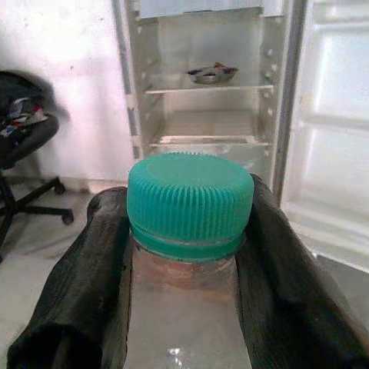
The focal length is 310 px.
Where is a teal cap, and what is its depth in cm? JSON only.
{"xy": [189, 202], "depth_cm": 6.2}
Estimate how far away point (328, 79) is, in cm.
62.8
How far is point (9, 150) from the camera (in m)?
1.058
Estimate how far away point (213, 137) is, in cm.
93.1
